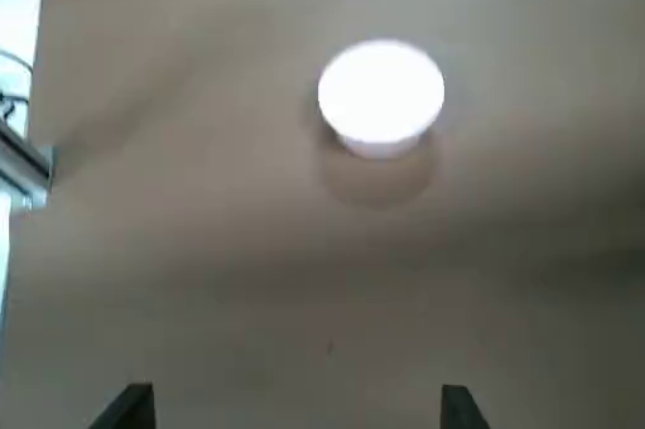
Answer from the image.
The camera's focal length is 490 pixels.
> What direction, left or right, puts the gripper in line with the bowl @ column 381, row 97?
right
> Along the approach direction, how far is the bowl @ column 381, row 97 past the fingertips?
Still 13.0 inches.
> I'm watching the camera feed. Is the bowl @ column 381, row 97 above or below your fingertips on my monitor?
The bowl @ column 381, row 97 appears above the fingertips in the camera image.
